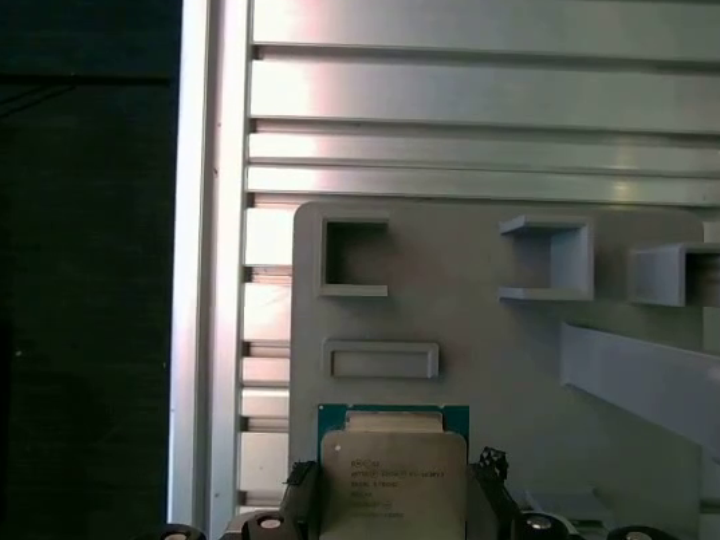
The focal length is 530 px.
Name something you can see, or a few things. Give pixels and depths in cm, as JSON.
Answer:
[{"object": "cpu", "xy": [393, 495], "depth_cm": 15.4}]

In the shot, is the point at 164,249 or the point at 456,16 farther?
the point at 164,249

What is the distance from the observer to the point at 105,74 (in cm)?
111.3

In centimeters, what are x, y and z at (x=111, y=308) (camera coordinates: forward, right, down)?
(110.5, -51.8, 8.1)

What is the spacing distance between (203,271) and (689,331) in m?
0.26

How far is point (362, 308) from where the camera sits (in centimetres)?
27.7

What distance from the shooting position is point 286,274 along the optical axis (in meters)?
0.28

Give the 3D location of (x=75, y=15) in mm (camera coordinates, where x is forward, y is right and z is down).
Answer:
(1117, -603, -541)

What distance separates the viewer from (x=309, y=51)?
28.6 cm

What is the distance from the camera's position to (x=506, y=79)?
0.28 m

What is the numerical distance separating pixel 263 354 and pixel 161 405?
92.3 cm

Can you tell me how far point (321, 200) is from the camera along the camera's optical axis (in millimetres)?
285

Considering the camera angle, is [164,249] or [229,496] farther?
[164,249]

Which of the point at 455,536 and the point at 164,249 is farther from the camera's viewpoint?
the point at 164,249

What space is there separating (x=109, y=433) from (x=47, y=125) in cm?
66.1

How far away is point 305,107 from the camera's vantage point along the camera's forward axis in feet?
0.93

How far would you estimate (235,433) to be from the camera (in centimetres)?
28.3

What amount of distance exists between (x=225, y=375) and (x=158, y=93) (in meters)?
1.00
